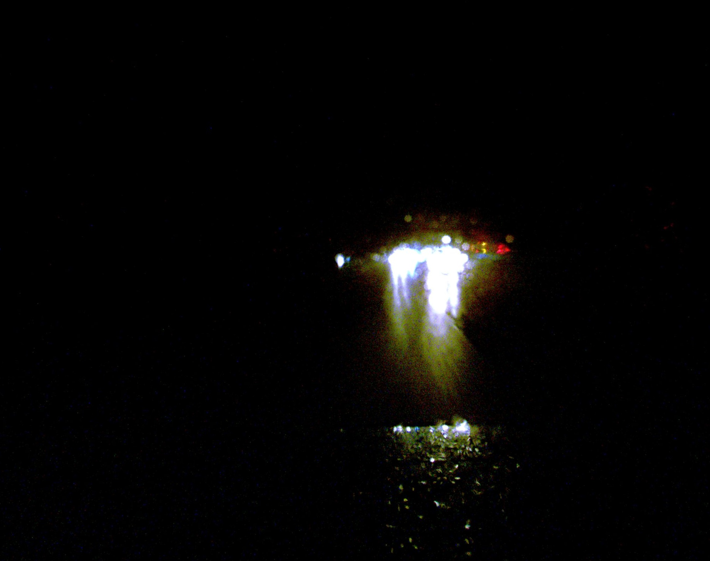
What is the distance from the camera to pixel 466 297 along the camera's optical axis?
37.7ft

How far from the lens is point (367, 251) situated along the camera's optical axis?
52.1m

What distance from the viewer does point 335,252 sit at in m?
33.0

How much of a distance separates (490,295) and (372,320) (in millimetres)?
5454

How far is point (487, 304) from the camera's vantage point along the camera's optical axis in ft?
32.1

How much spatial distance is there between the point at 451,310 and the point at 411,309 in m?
1.07

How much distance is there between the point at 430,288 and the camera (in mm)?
14444

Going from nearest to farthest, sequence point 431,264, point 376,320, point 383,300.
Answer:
point 376,320, point 383,300, point 431,264

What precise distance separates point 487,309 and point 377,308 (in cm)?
303

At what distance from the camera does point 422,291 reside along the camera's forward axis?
533 inches

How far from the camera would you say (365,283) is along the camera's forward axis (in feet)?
55.4

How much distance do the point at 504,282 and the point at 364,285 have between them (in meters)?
6.62

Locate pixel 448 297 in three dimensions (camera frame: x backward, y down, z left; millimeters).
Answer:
(-11516, 585, -3212)

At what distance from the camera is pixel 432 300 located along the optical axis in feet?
36.2

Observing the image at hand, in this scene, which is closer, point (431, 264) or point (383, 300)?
point (383, 300)

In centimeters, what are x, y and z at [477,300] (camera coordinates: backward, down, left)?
(-1042, 65, -382)

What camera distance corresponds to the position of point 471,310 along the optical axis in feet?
29.0

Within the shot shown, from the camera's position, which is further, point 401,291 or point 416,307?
point 401,291

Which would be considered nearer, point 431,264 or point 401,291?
point 401,291

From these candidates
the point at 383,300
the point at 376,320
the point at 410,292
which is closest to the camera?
the point at 376,320

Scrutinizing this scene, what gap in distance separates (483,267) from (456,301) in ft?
57.5

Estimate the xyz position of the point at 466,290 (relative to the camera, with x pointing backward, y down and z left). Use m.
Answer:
(-13.16, 0.40, -4.39)

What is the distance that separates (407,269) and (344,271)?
5018 mm
